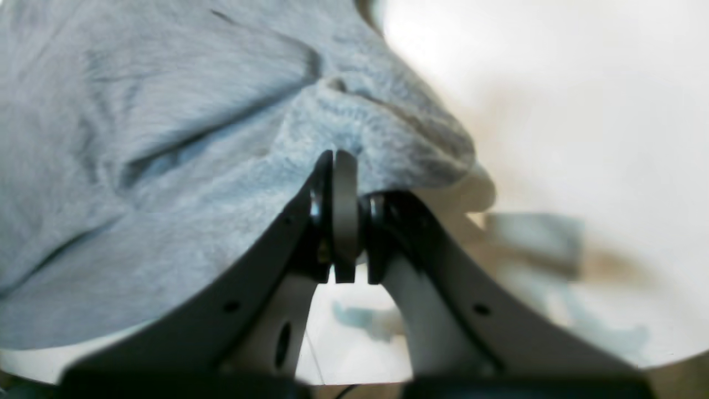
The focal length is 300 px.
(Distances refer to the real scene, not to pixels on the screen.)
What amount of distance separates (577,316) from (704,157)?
0.294 feet

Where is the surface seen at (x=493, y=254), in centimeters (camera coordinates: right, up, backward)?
(7.3, -2.9, -16.1)

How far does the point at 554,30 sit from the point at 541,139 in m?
0.048

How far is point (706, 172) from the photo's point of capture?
0.127 metres

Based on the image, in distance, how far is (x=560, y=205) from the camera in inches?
5.79

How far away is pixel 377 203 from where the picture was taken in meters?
0.092

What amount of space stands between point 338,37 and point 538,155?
113 mm

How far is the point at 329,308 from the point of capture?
0.196 metres

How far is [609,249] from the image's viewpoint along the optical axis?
0.144 m

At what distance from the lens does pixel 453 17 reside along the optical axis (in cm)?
14.6

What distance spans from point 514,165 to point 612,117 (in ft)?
0.144

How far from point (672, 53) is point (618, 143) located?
0.040m

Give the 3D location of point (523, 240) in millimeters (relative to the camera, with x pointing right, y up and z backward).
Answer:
(86, -21, -155)

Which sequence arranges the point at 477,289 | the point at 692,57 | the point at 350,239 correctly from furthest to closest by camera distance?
the point at 692,57
the point at 350,239
the point at 477,289

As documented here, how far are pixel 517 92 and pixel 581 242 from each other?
0.079 meters

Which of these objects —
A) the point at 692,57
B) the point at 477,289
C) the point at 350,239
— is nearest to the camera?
the point at 477,289

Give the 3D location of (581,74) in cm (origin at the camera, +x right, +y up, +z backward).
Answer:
(10.1, 5.6, -13.4)

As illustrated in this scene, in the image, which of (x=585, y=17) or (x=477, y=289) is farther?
(x=585, y=17)

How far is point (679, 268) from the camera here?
0.448 ft

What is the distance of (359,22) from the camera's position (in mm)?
151

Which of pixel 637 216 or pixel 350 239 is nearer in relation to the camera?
pixel 350 239

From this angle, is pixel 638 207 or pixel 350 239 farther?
pixel 638 207

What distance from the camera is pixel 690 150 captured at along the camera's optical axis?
0.417ft
